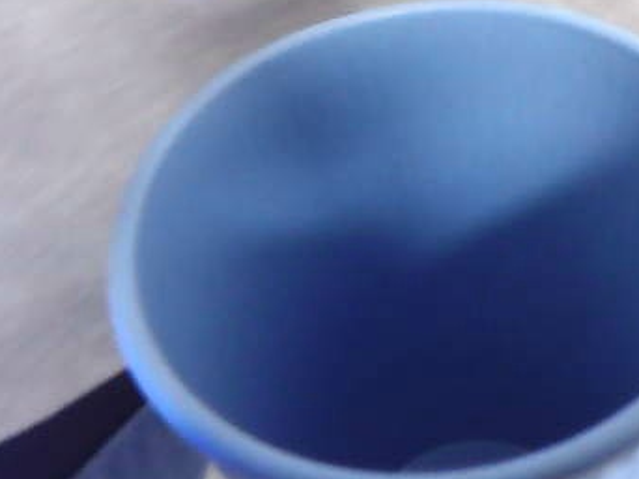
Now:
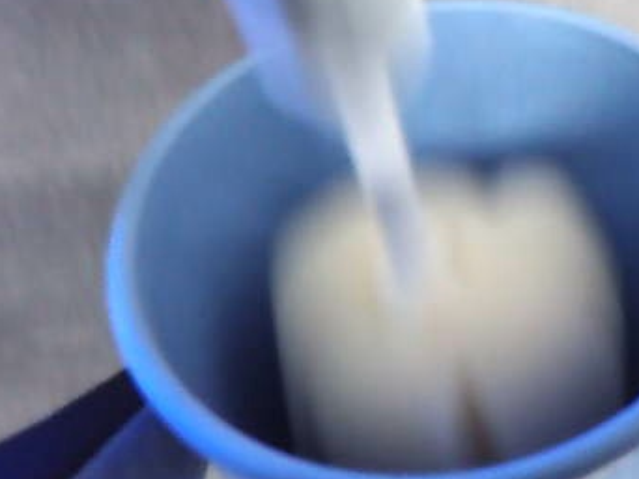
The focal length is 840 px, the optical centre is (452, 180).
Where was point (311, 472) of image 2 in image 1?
on the gripper
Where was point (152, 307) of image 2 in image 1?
on the gripper
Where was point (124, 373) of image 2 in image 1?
on the gripper
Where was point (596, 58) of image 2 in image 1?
moved
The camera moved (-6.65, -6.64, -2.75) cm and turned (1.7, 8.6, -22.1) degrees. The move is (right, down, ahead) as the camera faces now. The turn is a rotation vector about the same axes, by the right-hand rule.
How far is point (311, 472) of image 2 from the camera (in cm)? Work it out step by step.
Match in image 1: it moves with the camera, so can't triangulate
Depth by eye ≈ 7.3 cm
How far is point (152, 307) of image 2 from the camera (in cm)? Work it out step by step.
Match in image 1: it moves with the camera, so can't triangulate
Depth by eye ≈ 9.0 cm
